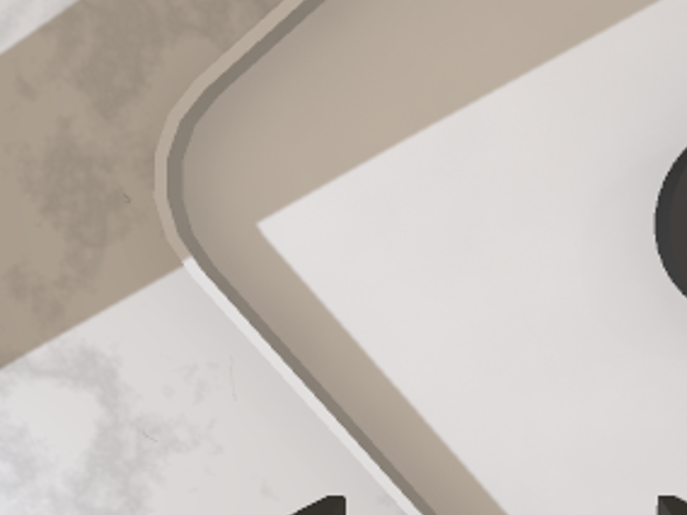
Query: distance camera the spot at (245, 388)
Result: 0.249 m.
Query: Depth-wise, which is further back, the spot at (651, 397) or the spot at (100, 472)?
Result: The spot at (100, 472).
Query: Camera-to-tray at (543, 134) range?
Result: 0.215 m.
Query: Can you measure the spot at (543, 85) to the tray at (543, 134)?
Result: 0.016 m.
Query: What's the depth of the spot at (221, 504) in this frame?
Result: 0.255 m.
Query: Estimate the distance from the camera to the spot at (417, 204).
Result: 0.227 m.
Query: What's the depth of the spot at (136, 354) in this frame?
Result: 0.257 m.
